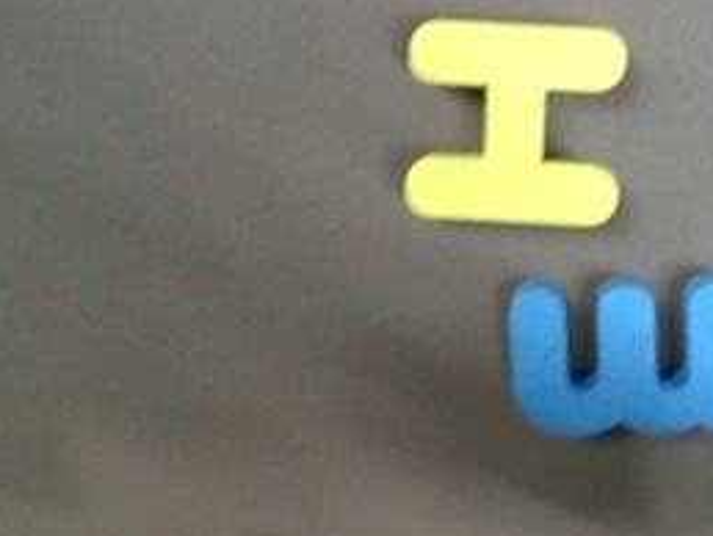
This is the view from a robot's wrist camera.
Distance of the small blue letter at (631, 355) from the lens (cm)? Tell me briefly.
The range from the camera to the small blue letter at (631, 355) is 16.4cm.

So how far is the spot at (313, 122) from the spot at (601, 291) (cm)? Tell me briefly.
Going straight from the spot at (313, 122) to the spot at (601, 291) covers 5.3cm.

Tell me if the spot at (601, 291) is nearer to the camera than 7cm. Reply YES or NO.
NO

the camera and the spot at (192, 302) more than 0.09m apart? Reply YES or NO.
YES

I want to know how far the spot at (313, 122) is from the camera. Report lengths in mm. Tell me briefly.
The range from the camera to the spot at (313, 122) is 172mm.

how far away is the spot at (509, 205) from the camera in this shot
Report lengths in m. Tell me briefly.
The spot at (509, 205) is at a depth of 0.162m.

